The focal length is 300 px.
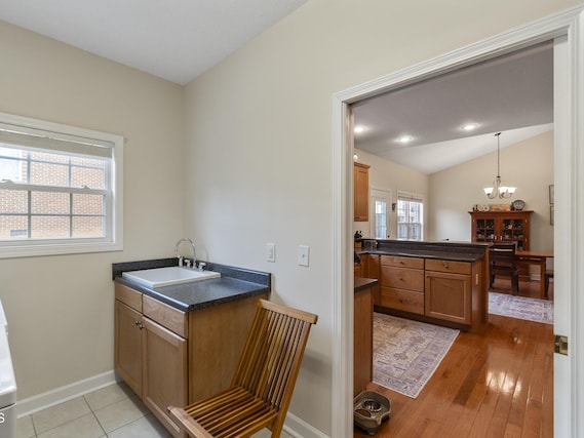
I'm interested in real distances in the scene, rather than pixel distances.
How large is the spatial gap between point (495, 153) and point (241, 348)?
8.90 meters

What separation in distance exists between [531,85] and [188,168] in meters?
3.06

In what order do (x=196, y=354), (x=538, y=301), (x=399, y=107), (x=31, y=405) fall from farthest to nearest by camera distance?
(x=538, y=301)
(x=399, y=107)
(x=31, y=405)
(x=196, y=354)

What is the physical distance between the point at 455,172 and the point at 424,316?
20.6 ft

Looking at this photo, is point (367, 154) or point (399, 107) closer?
point (399, 107)

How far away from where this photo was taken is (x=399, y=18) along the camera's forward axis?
1.46 meters

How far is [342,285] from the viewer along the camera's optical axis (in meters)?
1.68

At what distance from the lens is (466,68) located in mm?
1322

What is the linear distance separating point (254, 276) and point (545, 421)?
7.18 ft

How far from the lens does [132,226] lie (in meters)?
2.60

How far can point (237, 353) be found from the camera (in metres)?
1.92

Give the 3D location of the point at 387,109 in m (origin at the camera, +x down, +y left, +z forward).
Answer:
(-1.19, -1.03, 3.32)

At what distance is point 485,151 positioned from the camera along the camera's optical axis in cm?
819

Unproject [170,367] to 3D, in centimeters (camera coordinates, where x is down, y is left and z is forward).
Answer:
(88, 72, 176)

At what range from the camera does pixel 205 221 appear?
264 cm

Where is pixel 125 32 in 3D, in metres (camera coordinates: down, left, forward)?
(-1.31, 1.17, 2.07)

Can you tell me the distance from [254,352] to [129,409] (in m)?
1.23

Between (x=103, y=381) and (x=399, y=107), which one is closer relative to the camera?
(x=103, y=381)

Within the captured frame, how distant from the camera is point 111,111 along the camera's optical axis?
2.45 metres

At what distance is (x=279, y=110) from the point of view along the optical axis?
6.61ft

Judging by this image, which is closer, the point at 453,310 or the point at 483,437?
the point at 483,437

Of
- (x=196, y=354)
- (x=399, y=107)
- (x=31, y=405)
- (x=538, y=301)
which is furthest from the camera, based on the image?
(x=538, y=301)

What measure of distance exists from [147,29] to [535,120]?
4142 millimetres
